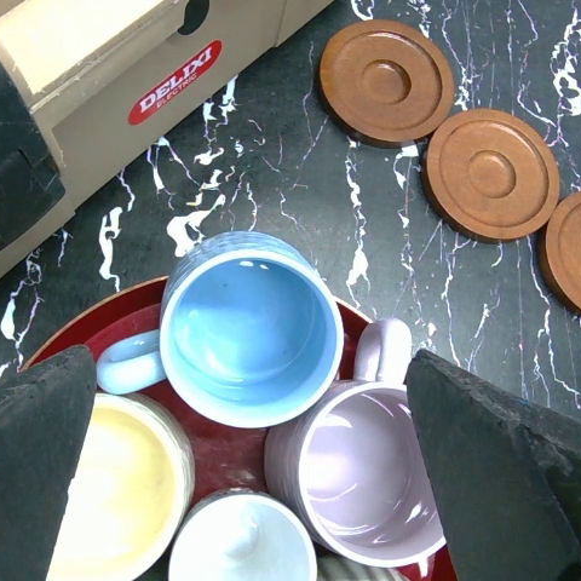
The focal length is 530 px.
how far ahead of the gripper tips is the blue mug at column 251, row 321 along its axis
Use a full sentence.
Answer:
In the gripper's forward direction, the gap from the tips to the blue mug at column 251, row 321 measures 11.3 cm.
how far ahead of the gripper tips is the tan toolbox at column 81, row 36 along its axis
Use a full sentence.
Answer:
In the gripper's forward direction, the gap from the tips to the tan toolbox at column 81, row 36 measures 11.6 cm.
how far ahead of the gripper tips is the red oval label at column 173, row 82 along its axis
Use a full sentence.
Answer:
In the gripper's forward direction, the gap from the tips to the red oval label at column 173, row 82 measures 21.8 cm.
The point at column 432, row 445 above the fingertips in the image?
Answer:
No.
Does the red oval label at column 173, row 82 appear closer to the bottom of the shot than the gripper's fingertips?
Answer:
No.
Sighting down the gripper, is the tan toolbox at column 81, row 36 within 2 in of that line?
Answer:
No.
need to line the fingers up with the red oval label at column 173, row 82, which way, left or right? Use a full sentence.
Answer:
In the photo, the red oval label at column 173, row 82 is found to the left of the gripper.
